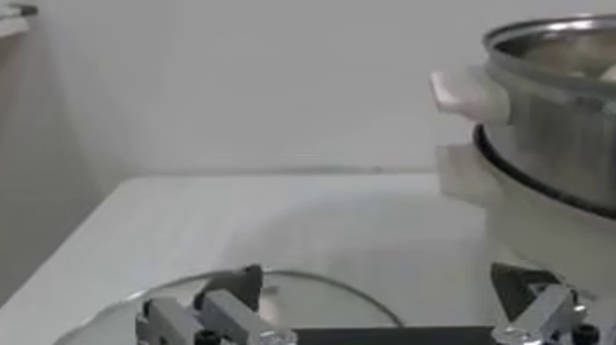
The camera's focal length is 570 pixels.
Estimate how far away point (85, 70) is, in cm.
69.5
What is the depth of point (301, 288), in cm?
48.9
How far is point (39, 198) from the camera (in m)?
0.752
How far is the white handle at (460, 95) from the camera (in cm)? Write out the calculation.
True span ≈ 4.7 cm
Opposite edges: (432, 95), (507, 95)
Span in pixels = 507 - 432 = 75 px
Depth = focal length · true span / span in pixels = 570 · 4.7 / 75 = 35.7 cm
